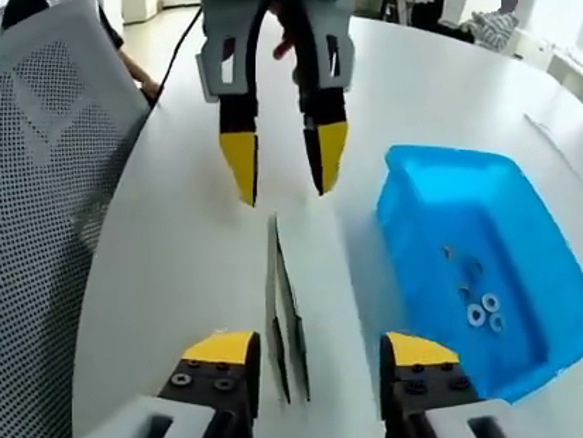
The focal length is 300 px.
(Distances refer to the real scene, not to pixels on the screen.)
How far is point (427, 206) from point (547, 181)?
216 millimetres

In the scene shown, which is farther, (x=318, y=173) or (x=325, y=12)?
(x=318, y=173)

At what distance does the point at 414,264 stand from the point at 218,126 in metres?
0.215

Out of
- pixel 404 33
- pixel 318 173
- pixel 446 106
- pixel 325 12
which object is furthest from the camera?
pixel 404 33

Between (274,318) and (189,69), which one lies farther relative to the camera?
(189,69)

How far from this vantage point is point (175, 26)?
285.5 cm

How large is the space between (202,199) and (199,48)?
33.5 centimetres

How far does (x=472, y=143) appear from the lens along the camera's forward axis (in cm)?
29.5

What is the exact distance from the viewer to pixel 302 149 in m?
0.258

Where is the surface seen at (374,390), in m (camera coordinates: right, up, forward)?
(0.042, -0.093, 0.137)

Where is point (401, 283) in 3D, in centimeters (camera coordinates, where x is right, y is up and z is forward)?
(6.7, -4.1, 17.3)

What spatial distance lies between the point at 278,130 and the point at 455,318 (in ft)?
0.727

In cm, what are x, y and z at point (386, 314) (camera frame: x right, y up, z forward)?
(5.5, -5.8, 16.6)

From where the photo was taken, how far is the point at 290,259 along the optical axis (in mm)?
187

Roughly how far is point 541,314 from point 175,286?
0.820ft

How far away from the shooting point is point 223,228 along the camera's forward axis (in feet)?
0.654

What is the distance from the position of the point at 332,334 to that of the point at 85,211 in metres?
0.209

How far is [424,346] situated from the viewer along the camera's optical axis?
0.090 meters

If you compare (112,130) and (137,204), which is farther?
(112,130)

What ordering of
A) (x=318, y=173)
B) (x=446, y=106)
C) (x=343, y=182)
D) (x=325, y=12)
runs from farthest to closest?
(x=446, y=106), (x=343, y=182), (x=318, y=173), (x=325, y=12)

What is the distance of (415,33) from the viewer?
624 millimetres

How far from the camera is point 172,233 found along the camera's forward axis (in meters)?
0.192

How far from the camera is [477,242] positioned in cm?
20.1
